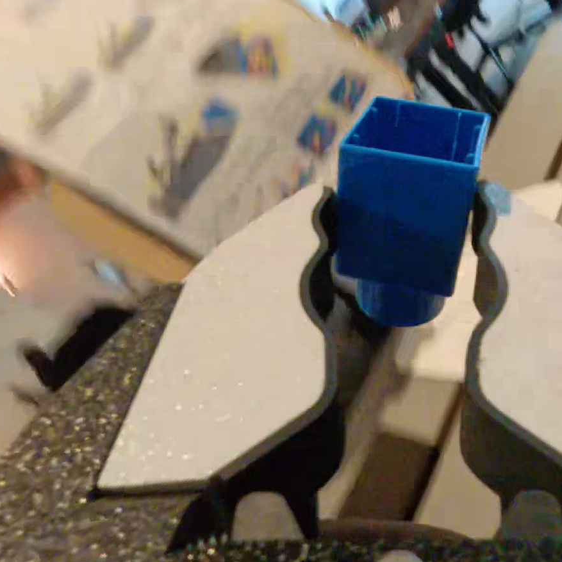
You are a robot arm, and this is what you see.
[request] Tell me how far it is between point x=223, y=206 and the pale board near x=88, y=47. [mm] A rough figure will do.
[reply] 204 mm
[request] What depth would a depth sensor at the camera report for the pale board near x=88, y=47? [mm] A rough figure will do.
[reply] 531 mm
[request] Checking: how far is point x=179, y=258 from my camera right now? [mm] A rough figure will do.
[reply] 489 mm
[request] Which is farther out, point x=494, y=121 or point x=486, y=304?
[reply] point x=494, y=121
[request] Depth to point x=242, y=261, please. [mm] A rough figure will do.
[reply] 104 mm
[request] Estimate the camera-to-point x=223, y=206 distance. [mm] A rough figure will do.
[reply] 499 mm
